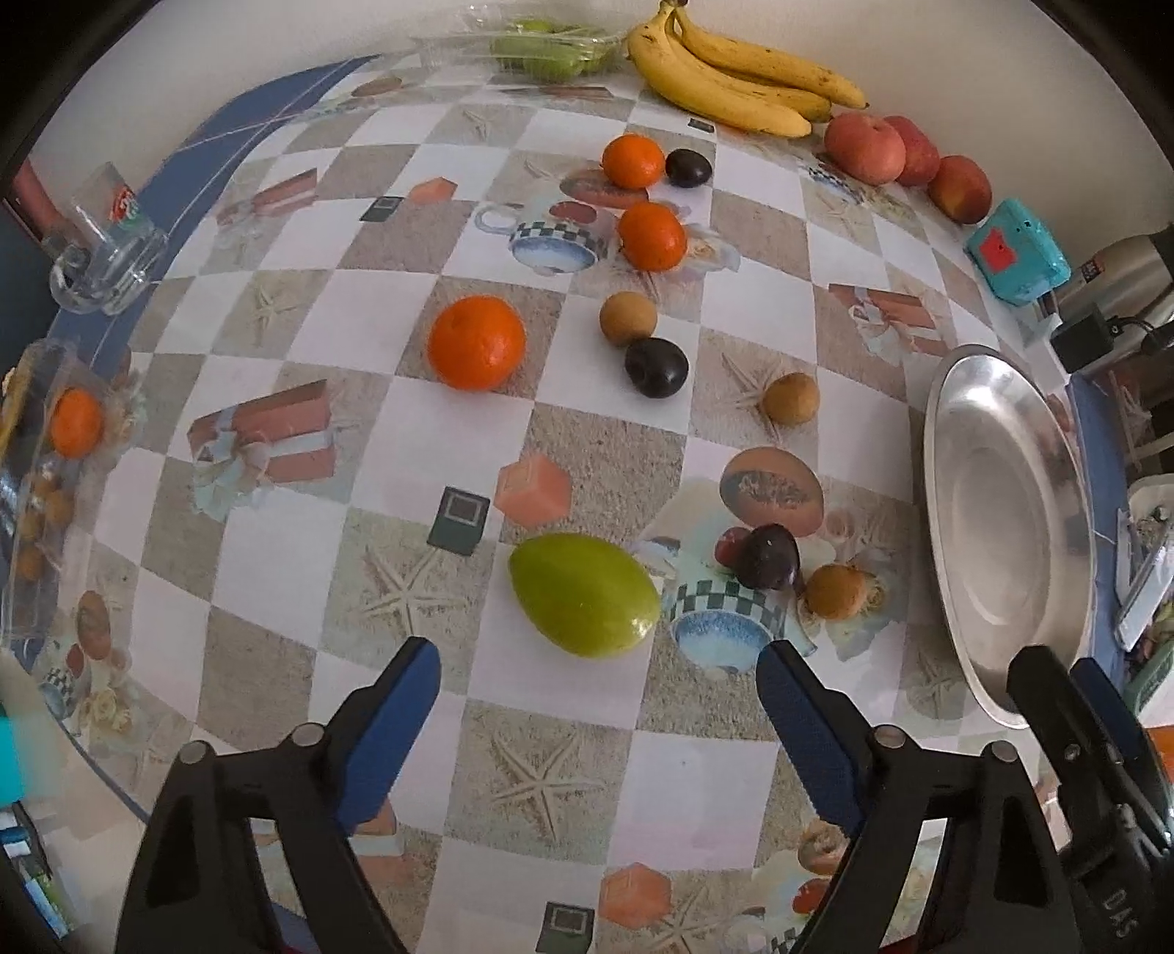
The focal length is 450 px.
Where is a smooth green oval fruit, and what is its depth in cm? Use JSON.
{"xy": [588, 597], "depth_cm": 14.2}
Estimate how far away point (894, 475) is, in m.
0.200
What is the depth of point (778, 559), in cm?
16.2
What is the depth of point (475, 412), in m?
0.182
